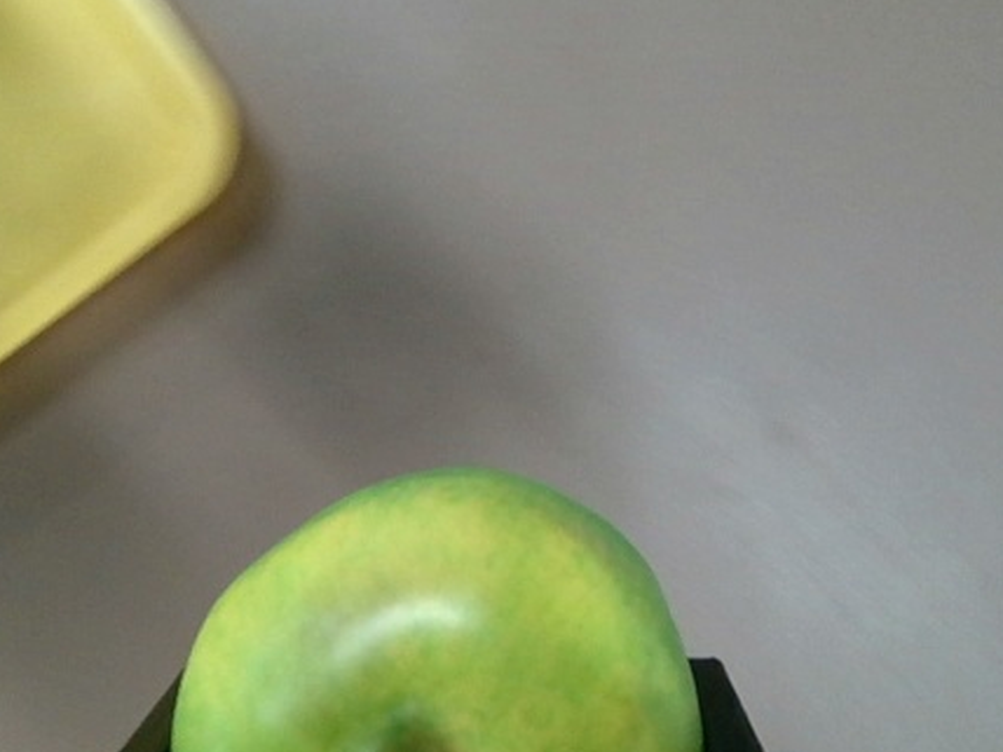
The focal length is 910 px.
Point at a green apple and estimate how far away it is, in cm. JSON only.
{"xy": [439, 720], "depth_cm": 11.2}
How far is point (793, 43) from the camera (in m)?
0.367
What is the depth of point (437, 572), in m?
0.115
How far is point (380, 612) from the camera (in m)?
0.113
